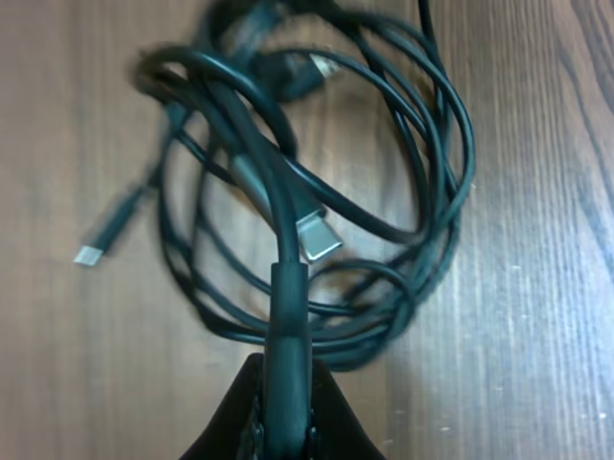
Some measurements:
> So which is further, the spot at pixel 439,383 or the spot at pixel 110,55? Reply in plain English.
From the camera's viewpoint, the farther of the spot at pixel 439,383 and the spot at pixel 110,55 is the spot at pixel 110,55.
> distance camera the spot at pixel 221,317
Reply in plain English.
The spot at pixel 221,317 has a depth from the camera of 20.4 cm.
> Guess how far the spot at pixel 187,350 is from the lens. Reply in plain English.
As far as I can tell, the spot at pixel 187,350 is 20.3 cm from the camera.
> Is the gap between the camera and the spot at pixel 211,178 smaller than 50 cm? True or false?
true
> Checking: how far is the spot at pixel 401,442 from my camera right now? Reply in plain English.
The spot at pixel 401,442 sits 18.5 cm from the camera.
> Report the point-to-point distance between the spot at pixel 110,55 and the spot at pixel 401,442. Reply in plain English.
Taking depth into account, the spot at pixel 110,55 and the spot at pixel 401,442 are 26.0 cm apart.
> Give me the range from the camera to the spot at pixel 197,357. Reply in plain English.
As far as I can tell, the spot at pixel 197,357 is 20.2 cm from the camera.
